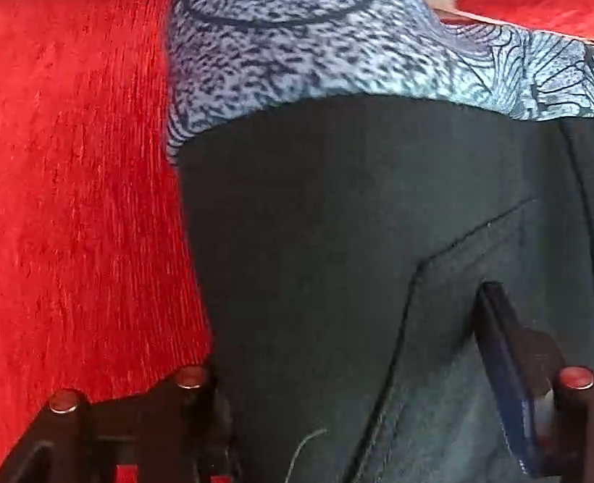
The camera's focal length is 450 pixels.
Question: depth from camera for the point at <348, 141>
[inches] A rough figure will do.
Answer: The camera is 3in from the point at <348, 141>.

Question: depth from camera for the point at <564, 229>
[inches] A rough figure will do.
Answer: The camera is 5in from the point at <564, 229>.

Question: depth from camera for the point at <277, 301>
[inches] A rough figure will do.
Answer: The camera is 4in from the point at <277, 301>.

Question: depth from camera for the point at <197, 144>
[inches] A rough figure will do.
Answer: The camera is 4in from the point at <197, 144>.

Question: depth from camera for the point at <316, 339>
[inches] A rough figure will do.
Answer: The camera is 4in from the point at <316, 339>.

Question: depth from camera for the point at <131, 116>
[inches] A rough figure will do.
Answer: The camera is 6in from the point at <131, 116>.

